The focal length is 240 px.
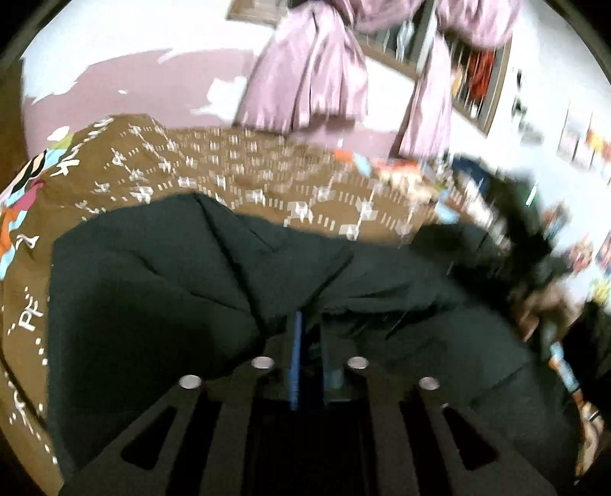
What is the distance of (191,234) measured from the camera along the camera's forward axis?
5.70 inches

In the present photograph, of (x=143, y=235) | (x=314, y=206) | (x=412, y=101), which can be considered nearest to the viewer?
(x=143, y=235)

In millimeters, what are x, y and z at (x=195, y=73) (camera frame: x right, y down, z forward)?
(-375, -615, 537)

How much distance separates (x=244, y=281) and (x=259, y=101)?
748 millimetres

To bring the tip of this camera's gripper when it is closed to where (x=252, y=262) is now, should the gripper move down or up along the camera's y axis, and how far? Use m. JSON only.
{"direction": "up", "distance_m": 0.031}

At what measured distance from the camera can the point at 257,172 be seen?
45.9 cm

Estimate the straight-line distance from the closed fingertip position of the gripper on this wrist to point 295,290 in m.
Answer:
0.03

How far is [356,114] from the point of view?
0.78m

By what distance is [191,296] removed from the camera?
0.399 ft

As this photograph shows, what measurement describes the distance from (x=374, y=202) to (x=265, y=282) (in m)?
0.27

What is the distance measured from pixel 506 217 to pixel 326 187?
0.27 meters

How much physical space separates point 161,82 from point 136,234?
0.79 metres

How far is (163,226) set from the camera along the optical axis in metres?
0.14

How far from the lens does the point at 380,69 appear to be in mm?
722

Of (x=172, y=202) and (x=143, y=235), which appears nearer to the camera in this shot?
(x=143, y=235)

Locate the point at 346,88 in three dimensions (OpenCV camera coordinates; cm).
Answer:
(14.6, -62.1, 69.3)

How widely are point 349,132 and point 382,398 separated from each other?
1034 mm

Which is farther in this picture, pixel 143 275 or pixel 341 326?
pixel 341 326

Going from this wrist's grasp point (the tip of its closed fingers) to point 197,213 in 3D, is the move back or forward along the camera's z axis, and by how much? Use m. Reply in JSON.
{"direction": "forward", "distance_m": 0.024}

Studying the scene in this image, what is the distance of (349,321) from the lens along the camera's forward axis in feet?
0.47

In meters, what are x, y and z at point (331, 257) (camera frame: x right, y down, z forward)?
(0.019, 0.000, 0.176)

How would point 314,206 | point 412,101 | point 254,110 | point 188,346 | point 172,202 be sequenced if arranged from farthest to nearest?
point 412,101 → point 254,110 → point 314,206 → point 172,202 → point 188,346

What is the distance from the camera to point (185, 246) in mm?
138

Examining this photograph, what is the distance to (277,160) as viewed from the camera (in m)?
0.54

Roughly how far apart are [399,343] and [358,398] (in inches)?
3.55

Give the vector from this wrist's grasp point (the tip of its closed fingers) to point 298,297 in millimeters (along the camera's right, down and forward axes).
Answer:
(-5, -9, 19)

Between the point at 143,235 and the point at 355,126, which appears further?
the point at 355,126
